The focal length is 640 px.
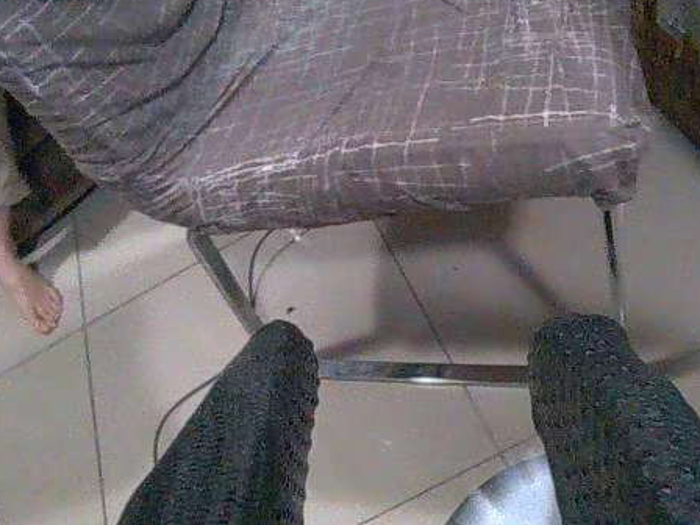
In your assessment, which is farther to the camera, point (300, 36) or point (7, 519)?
point (7, 519)

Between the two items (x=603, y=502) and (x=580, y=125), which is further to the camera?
(x=580, y=125)

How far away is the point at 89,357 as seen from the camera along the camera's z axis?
3.594ft

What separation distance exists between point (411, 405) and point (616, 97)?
1.650 ft

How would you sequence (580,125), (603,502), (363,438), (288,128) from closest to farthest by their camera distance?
(603,502) < (580,125) < (288,128) < (363,438)

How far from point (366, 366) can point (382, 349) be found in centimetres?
3.3

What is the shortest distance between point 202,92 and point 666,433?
0.62 meters

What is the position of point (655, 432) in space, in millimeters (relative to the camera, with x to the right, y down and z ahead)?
(32, 18, 66)

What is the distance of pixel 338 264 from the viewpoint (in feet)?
3.31

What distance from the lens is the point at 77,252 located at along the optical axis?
1.25m

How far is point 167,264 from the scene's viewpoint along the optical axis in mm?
1146

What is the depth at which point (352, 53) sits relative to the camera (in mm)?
589

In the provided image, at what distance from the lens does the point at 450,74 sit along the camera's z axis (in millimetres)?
520

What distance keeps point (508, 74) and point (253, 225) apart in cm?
25.5

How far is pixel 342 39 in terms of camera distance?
607 mm

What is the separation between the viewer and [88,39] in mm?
554

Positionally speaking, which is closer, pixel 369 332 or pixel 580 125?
pixel 580 125

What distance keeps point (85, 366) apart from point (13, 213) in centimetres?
35.7

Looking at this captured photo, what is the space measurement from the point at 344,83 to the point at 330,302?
46.2 centimetres

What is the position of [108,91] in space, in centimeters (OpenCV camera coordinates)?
(-20.7, -14.6, 56.3)

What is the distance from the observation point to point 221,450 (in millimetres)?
68

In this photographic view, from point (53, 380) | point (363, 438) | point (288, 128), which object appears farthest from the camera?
point (53, 380)

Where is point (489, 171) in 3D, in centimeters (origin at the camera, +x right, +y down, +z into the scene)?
(10.4, -6.7, 47.3)
